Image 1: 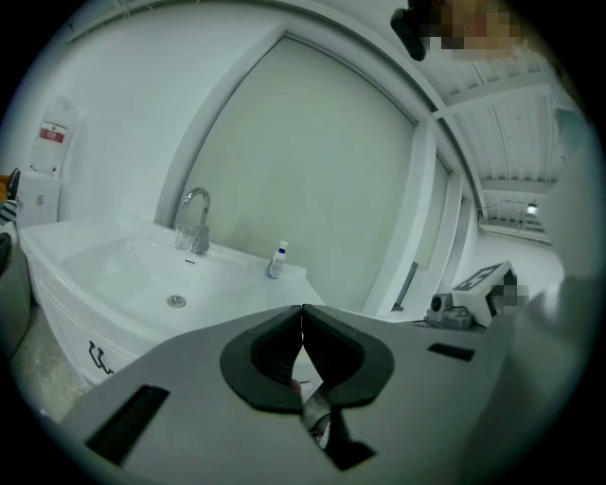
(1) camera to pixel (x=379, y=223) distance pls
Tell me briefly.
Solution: Pixel (x=379, y=223) lies at roughly 105.3 cm from the camera.
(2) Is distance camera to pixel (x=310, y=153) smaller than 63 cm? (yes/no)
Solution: No.
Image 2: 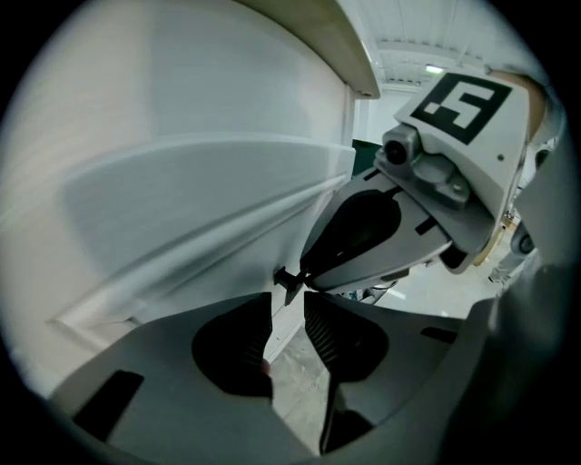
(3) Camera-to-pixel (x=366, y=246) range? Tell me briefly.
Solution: In camera coordinates, pixel (x=366, y=246) has a depth of 7.5 cm.
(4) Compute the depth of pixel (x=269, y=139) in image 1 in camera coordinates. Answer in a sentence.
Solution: The camera is separated from pixel (x=269, y=139) in image 1 by 71.1 cm.
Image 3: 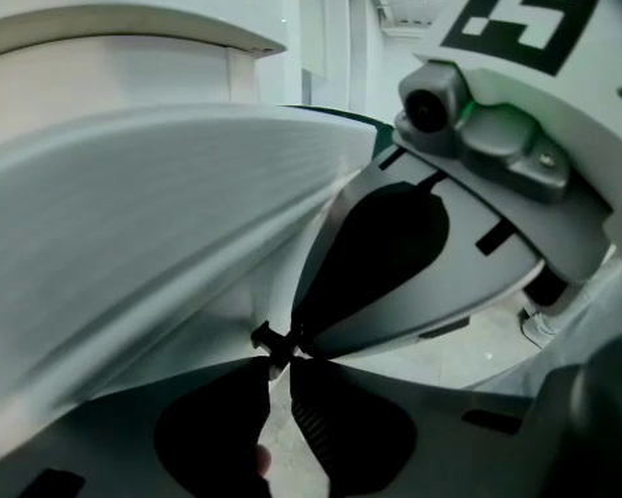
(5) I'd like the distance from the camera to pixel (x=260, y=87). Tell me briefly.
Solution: Judging by eye, pixel (x=260, y=87) is 95.8 cm from the camera.
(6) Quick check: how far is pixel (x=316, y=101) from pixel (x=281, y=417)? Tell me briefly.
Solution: From pixel (x=316, y=101) to pixel (x=281, y=417) it is 229.3 cm.
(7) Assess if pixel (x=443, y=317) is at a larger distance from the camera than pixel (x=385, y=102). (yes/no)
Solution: No.
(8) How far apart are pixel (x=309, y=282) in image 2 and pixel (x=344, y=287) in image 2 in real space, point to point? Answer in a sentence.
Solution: Taking depth into account, pixel (x=309, y=282) in image 2 and pixel (x=344, y=287) in image 2 are 2.7 cm apart.
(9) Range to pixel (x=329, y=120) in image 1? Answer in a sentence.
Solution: Judging by eye, pixel (x=329, y=120) in image 1 is 79.2 cm from the camera.
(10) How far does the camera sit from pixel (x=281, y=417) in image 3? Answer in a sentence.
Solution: The range from the camera to pixel (x=281, y=417) in image 3 is 42.6 cm.
